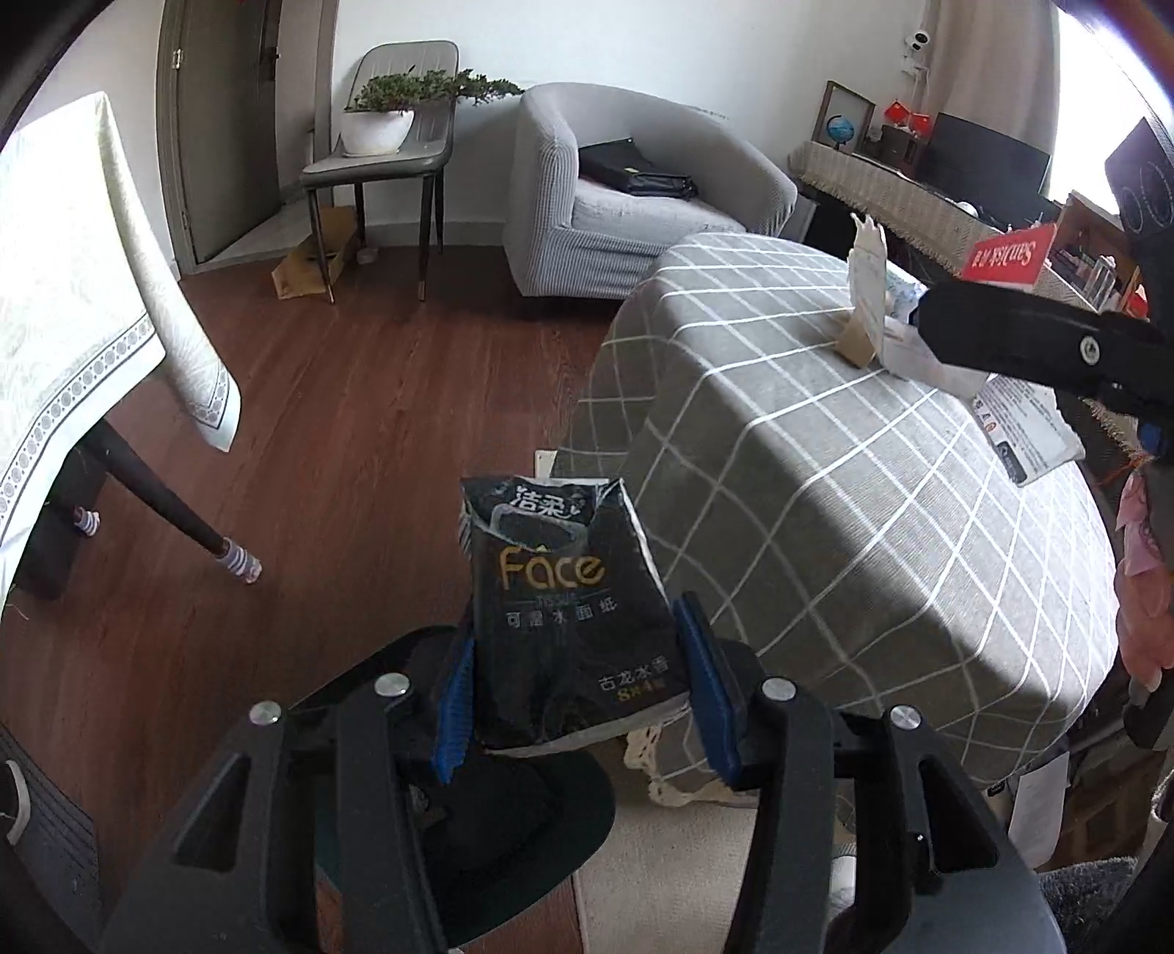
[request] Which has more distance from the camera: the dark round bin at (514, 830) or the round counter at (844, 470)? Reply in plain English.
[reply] Comparing how far the round counter at (844, 470) and the dark round bin at (514, 830) are from the camera, the farther is the dark round bin.
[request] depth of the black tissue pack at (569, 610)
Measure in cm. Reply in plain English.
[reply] The distance from the camera to the black tissue pack at (569, 610) is 10.2 cm.
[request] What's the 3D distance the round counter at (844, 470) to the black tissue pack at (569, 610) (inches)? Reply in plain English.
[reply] The Euclidean distance from the round counter at (844, 470) to the black tissue pack at (569, 610) measures 4.9 in.
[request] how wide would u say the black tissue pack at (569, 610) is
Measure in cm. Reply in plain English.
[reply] Width-wise, the black tissue pack at (569, 610) comes in at 4.7 cm.
